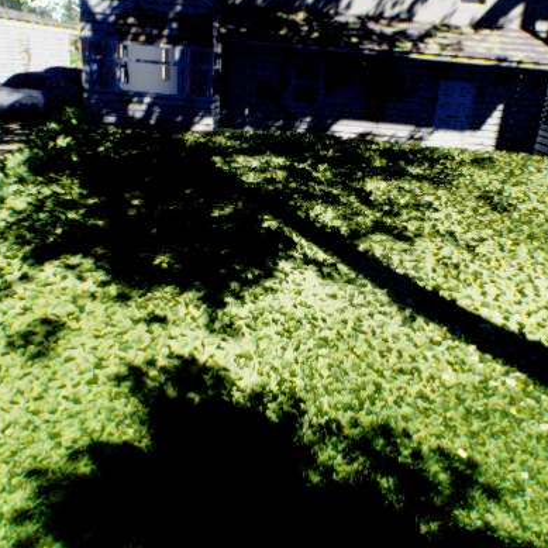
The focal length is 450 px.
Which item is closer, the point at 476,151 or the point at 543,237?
the point at 543,237

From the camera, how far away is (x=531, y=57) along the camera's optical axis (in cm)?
1229

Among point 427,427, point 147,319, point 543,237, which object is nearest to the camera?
point 427,427

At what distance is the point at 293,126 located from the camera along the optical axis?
15.0m

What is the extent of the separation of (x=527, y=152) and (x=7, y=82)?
755 inches

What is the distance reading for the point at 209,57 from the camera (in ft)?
45.4

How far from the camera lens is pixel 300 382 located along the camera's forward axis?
5.35 m

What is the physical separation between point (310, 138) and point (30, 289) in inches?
405

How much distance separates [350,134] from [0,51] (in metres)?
21.5

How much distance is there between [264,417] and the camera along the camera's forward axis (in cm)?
485

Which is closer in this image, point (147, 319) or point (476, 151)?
point (147, 319)

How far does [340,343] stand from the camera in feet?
19.4

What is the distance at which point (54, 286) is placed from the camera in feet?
21.4

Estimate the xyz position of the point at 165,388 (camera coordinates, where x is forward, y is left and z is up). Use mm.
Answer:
(5224, 1158, -1198)

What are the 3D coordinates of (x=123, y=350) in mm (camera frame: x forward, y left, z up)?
(5612, 1749, -850)

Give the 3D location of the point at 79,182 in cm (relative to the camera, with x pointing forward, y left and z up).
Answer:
(962, 408, 198)

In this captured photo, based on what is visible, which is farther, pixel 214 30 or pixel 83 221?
pixel 214 30

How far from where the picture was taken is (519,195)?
1073cm

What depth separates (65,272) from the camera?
6721mm

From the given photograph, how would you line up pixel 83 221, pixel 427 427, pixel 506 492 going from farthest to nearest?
pixel 83 221, pixel 427 427, pixel 506 492

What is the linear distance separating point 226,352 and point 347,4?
1248 cm

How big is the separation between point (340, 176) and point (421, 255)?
3.95 meters

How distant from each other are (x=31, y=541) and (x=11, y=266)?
163 inches
